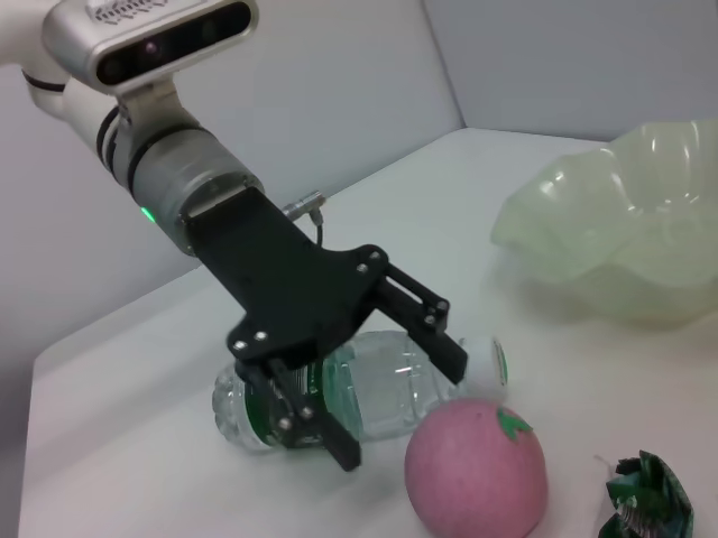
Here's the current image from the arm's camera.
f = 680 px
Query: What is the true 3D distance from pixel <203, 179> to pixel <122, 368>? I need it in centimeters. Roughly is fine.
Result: 38cm
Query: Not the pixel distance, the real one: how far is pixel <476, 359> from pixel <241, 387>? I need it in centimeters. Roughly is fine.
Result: 14cm
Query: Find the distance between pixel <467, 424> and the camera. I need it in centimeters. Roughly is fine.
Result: 29cm
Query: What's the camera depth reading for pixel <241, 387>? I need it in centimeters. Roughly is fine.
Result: 41cm
